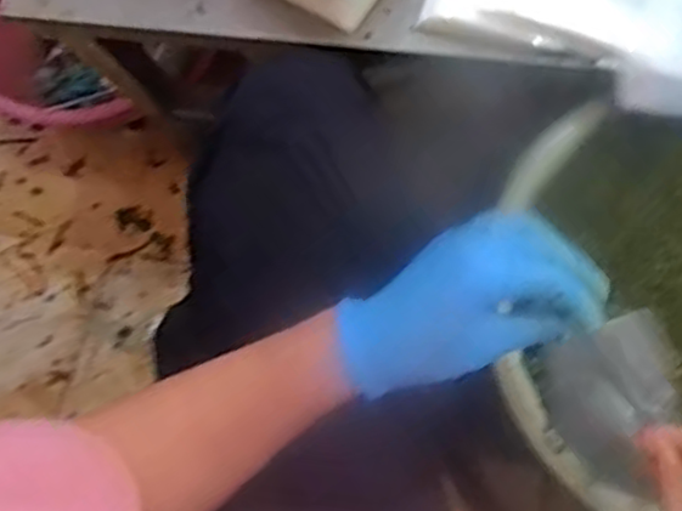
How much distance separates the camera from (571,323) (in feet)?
1.409

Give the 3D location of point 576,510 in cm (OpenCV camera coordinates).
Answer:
(27.5, 29.1, 91.5)

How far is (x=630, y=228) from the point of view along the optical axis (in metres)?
0.589

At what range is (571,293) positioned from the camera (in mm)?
420

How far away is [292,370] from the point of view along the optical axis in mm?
462

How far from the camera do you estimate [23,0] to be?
73.2cm

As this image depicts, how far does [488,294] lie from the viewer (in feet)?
1.402

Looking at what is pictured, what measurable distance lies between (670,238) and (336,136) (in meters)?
0.287

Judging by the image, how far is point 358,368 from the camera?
0.453 meters

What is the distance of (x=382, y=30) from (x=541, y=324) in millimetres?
305

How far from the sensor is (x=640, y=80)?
548 millimetres

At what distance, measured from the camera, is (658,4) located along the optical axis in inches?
22.52

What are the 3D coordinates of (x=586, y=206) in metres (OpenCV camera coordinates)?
(0.198, -0.038, 0.603)

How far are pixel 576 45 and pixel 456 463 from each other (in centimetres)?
56.2

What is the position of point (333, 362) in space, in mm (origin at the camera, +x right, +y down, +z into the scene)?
(-1, 58, 459)
